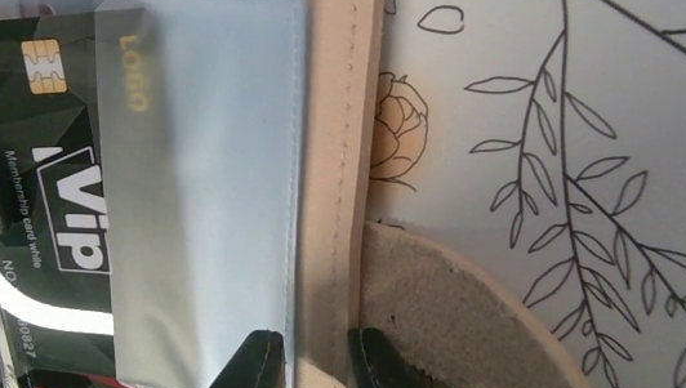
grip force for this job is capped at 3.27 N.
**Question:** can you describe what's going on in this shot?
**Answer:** a close-up shows what looks like an open wallet or card holder with a tan stitched edge, a cloudy clear sleeve and a dark vip membership card on the left. it's lying on a pale surface printed with line drawings of leafy branches and a flower. two dark gripper tips poke in from the bottom edge.

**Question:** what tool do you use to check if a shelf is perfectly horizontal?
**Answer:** a spirit level

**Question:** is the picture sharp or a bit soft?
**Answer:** it's a bit soft and grainy, but the main shapes are still easy to make out.

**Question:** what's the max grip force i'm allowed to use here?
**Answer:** the grip force is capped at 3.27 N.

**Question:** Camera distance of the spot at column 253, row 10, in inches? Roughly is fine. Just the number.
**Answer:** 3

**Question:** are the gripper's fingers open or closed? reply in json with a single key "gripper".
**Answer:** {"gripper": "open"}

